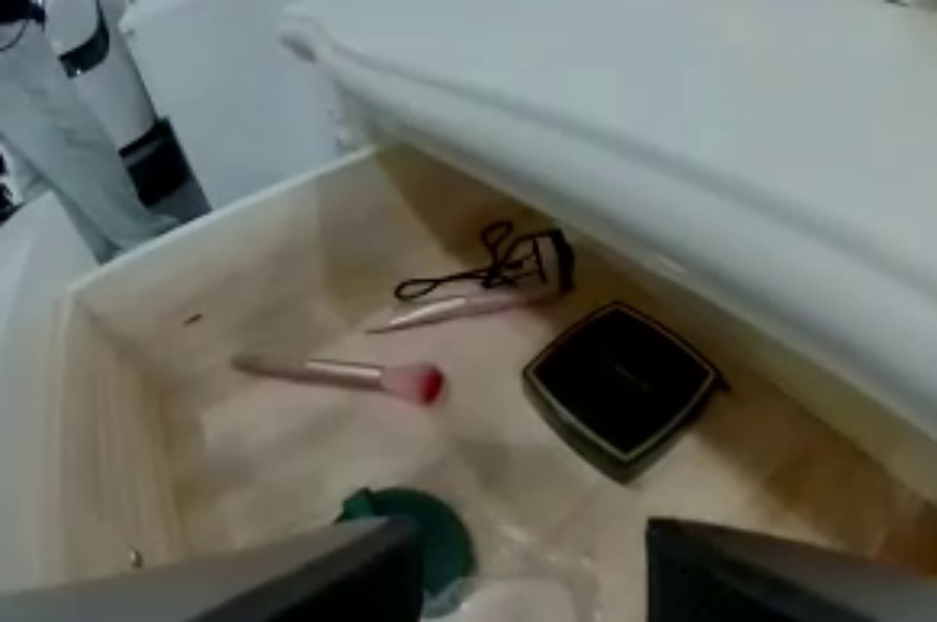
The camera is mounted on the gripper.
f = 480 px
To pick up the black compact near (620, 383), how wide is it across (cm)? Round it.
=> 7
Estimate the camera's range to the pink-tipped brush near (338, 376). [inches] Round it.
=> 9
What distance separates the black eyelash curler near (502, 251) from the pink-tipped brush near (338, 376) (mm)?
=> 113
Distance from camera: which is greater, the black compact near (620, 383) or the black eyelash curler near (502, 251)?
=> black eyelash curler
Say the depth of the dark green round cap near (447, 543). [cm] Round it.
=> 16
